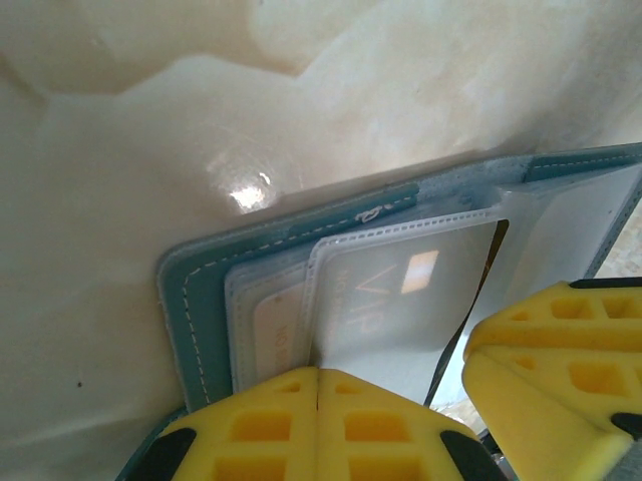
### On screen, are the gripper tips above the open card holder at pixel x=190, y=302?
Nope

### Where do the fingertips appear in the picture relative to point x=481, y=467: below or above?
Above

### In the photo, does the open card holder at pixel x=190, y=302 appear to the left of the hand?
Yep

